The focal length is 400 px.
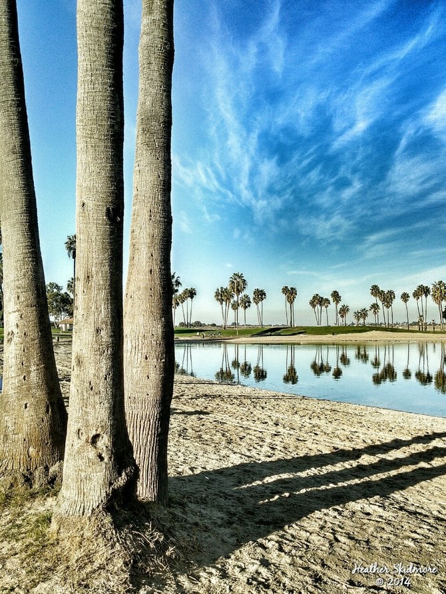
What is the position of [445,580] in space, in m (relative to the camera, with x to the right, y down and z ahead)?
(2.05, 2.62, 3.74)

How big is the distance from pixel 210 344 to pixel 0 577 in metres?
67.8

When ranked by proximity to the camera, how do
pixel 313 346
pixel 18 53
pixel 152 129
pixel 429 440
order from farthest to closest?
pixel 313 346 → pixel 429 440 → pixel 18 53 → pixel 152 129

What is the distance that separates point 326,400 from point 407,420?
4712 mm

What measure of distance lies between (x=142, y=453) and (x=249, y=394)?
12.9 metres

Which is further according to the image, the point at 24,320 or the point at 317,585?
the point at 24,320

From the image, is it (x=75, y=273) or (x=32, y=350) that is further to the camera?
(x=32, y=350)

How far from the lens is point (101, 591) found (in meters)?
2.92

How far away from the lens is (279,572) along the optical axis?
359 cm

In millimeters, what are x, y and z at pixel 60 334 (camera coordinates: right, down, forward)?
(-31320, 7173, 77812)

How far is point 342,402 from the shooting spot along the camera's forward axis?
16469mm

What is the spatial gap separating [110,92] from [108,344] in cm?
231

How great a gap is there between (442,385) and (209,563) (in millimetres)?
22009

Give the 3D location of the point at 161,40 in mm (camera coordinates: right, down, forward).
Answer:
(-698, -2912, 4582)

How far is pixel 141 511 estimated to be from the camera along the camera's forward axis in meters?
3.75

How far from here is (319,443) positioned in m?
8.74

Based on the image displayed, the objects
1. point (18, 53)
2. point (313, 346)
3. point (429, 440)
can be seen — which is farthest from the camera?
point (313, 346)

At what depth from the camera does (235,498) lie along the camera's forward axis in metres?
5.32

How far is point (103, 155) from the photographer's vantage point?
364 cm

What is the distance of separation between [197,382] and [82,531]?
56.2 ft

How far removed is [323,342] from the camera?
7275 cm

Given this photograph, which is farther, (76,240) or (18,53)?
(18,53)

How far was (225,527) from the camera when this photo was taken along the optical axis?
4363 millimetres
